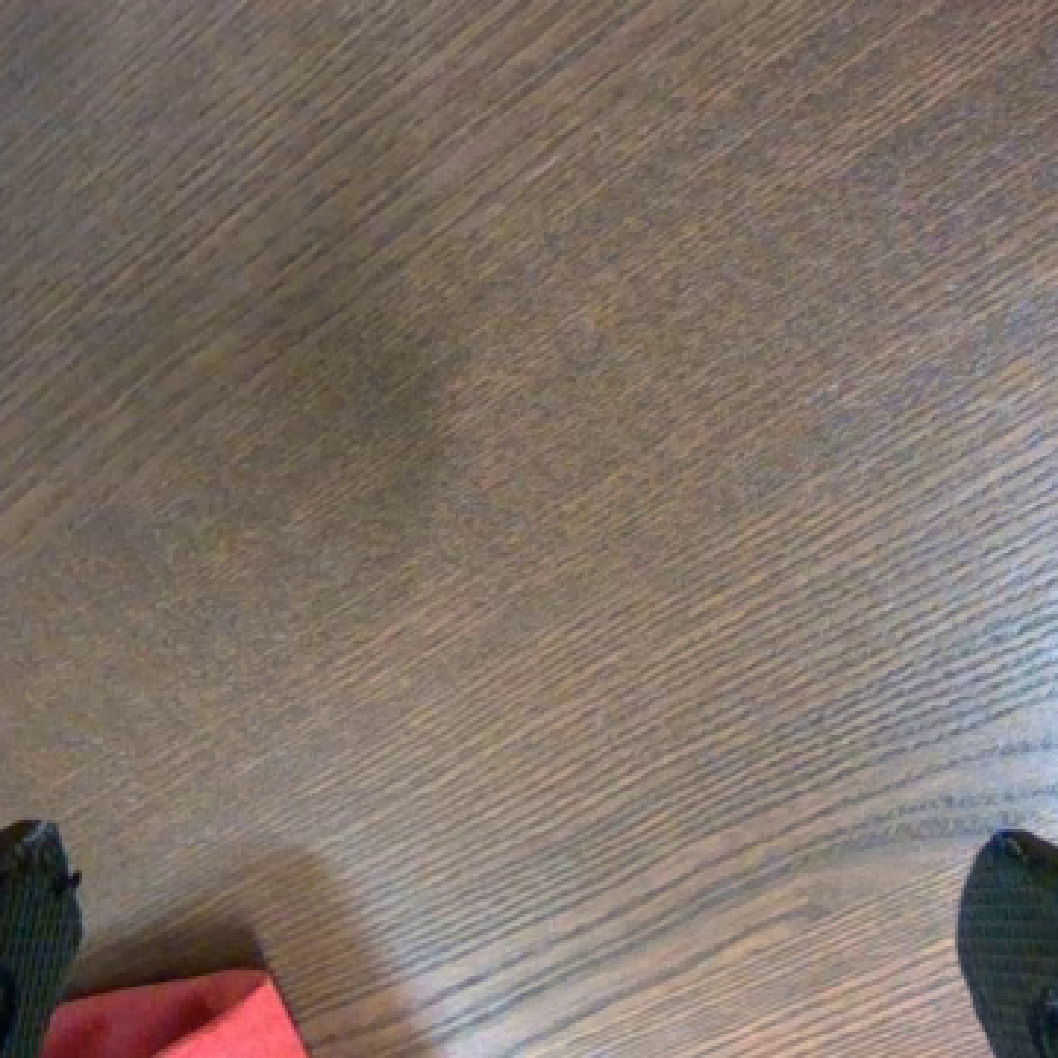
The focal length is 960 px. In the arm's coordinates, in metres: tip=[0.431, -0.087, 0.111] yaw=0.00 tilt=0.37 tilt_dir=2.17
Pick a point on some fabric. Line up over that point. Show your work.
Fabric: pixel (216, 1015)
Where the gripper would land: (634, 618)
Gap right in the image ≈ -0.102 m
Gap up in the image ≈ -0.107 m
Image right, in the arm's axes = (cos(yaw), sin(yaw)) = (cos(0.00), sin(0.00)) = (1.000, 0.000)
Image up, in the arm's axes = (-sin(yaw), cos(yaw)) = (0.000, 1.000)
Move = gap right * image right + gap up * image up = -0.102 * (1.000, 0.000) + (-0.107) * (0.000, 1.000) = (-0.102, -0.107) m
Goal = tip + move = (0.431, -0.087) + (-0.102, -0.107) = (0.329, -0.194) m
Distance to move = sqrt((-0.102)^2 + (-0.107)^2) = 0.148 m
Lined up before moving (within 0.02 m)? 0.148 >= 0.02, so no
